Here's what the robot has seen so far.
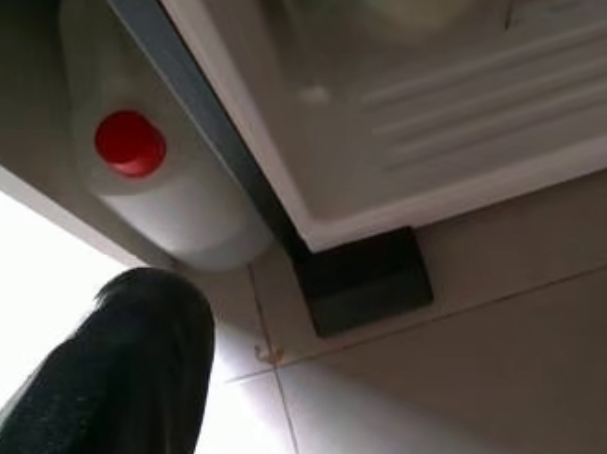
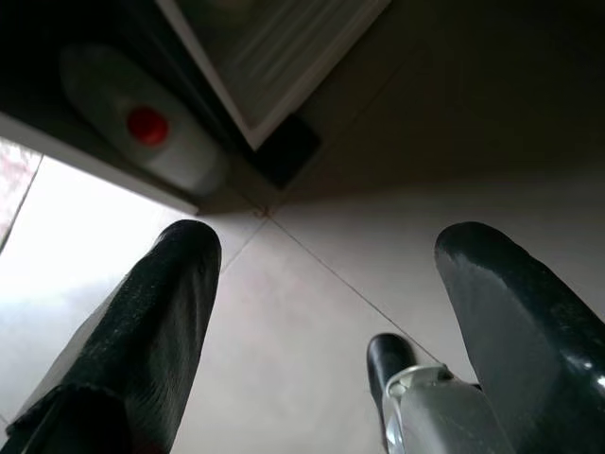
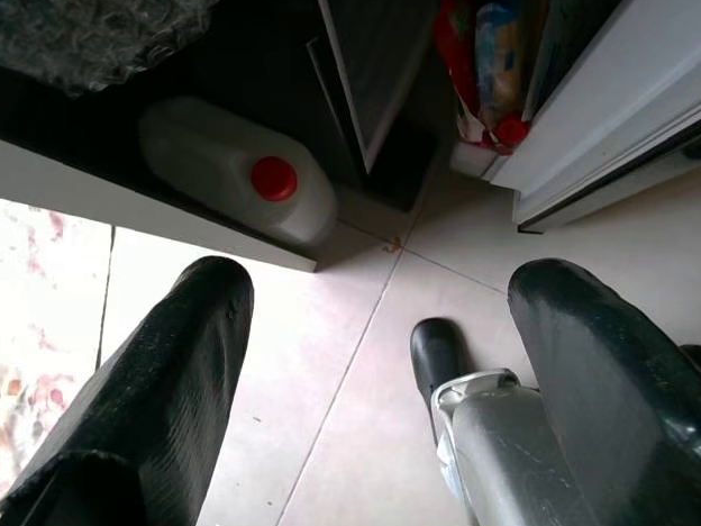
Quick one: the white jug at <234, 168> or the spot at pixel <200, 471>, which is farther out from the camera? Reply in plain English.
The white jug at <234, 168> sits farther back.

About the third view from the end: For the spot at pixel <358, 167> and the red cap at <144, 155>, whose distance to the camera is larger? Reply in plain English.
My answer is the spot at pixel <358, 167>.

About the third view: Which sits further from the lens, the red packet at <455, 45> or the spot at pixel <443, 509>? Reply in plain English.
The spot at pixel <443, 509>, by depth.

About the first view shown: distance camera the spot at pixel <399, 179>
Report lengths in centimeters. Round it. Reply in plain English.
It's about 62 cm away.

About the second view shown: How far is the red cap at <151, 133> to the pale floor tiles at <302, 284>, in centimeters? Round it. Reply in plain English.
About 33 cm.

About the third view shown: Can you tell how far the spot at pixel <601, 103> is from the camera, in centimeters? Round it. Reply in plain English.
It's roughly 33 cm from the lens.

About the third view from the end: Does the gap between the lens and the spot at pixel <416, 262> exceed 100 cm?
nope

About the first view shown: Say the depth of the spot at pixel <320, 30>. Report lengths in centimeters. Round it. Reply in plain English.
The depth is 56 cm.

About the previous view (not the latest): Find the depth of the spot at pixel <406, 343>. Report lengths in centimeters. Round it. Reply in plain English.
63 cm from the camera.

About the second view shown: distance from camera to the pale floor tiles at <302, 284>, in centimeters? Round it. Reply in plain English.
It's about 65 cm away.

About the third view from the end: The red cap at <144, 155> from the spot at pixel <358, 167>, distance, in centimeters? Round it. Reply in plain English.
Around 19 cm, point to point.

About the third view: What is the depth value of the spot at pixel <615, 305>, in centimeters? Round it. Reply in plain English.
The depth is 7 cm.

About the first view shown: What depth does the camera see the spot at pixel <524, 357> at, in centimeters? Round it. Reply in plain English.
Roughly 65 cm from the viewpoint.

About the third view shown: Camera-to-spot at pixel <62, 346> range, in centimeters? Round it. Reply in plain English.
The camera is 72 cm from the spot at pixel <62, 346>.

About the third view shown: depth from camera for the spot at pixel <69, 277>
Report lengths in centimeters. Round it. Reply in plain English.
It's roughly 72 cm from the lens.

